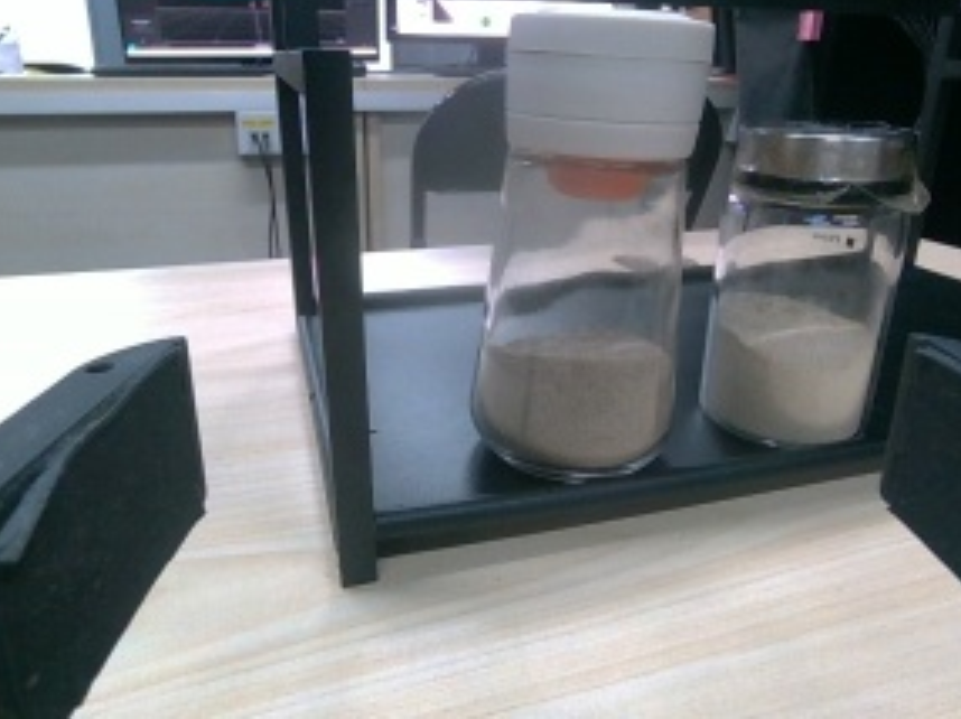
the white cap at (606, 89) broader than 2 inches
Return a boolean.

false

Distance of the metal cap at (828, 156) from the lens, in inches? Roughly is fine. Write numbers in words.

ten inches

Please tell me how long the white cap at (606, 89) is. (in inches) Roughly is fine. Write numbers in words.

two inches

Give me the range from the camera to the white cap at (606, 89). (in inches) Roughly is fine. Write numbers in words.

eight inches

